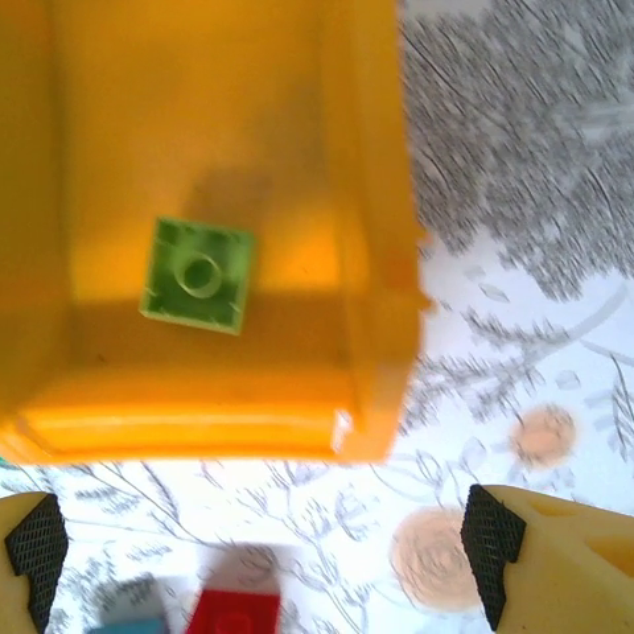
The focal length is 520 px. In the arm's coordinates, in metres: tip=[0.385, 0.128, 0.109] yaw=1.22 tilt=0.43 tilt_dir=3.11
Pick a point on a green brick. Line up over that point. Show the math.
Green brick: pixel (196, 287)
Spot straight below the gripper: (288, 435)
Gap right in the picture: about -0.029 m
Gap up in the picture: about 0.042 m
Picture right, in the arm's axes = (cos(yaw), sin(yaw)) = (cos(1.22), sin(1.22)) = (0.344, 0.939)
Picture up, in the arm's axes = (-sin(yaw), cos(yaw)) = (-0.939, 0.344)
Move = gap right * picture right + gap up * picture up = -0.029 * (0.344, 0.939) + 0.042 * (-0.939, 0.344) = (-0.049, -0.013) m
Goal = tip + move = (0.385, 0.128) + (-0.049, -0.013) = (0.336, 0.115) m
Distance to move = sqrt((-0.049)^2 + (-0.013)^2) = 0.051 m
Lined up before the move (within 0.02 m)? 0.051 >= 0.02, so no
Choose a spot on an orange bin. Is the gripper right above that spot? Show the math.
Orange bin: pixel (32, 131)
Spot straight below the gripper: (288, 435)
Gap right in the picture: about -0.084 m
Gap up in the picture: about 0.096 m
Picture right, in the arm's axes = (cos(yaw), sin(yaw)) = (cos(1.22), sin(1.22)) = (0.344, 0.939)
Picture up, in the arm's axes = (-sin(yaw), cos(yaw)) = (-0.939, 0.344)
Move = gap right * picture right + gap up * picture up = -0.084 * (0.344, 0.939) + 0.096 * (-0.939, 0.344) = (-0.119, -0.046) m
Goal = tip + move = (0.385, 0.128) + (-0.119, -0.046) = (0.266, 0.082) m
Distance to move = sqrt((-0.119)^2 + (-0.046)^2) = 0.128 m
Lined up (within 0.02 m)? 0.128 >= 0.02, so no
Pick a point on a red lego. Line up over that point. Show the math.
Red lego: pixel (222, 613)
Spot straight below the gripper: (288, 435)
Gap right in the picture: about -0.027 m
Gap up in the picture: about -0.074 m
Picture right, in the arm's axes = (cos(yaw), sin(yaw)) = (cos(1.22), sin(1.22)) = (0.344, 0.939)
Picture up, in the arm's axes = (-sin(yaw), cos(yaw)) = (-0.939, 0.344)
Move = gap right * picture right + gap up * picture up = -0.027 * (0.344, 0.939) + (-0.074) * (-0.939, 0.344) = (0.060, -0.051) m
Goal = tip + move = (0.385, 0.128) + (0.060, -0.051) = (0.445, 0.077) m
Distance to move = sqrt(0.060^2 + (-0.051)^2) = 0.079 m
Lined up before the move (within 0.02 m)? 0.079 >= 0.02, so no
